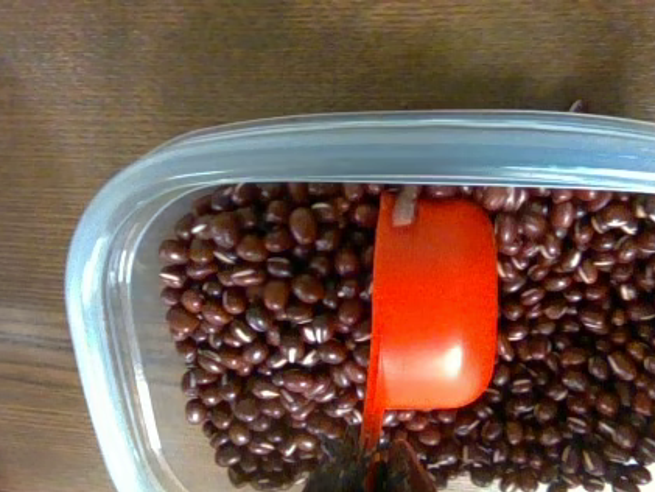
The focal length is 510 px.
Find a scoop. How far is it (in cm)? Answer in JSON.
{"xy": [433, 349], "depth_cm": 10.7}
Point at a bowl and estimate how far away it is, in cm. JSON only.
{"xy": [549, 148], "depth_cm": 8.6}
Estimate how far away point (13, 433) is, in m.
0.234
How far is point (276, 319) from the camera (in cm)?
12.2
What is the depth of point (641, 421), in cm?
13.0
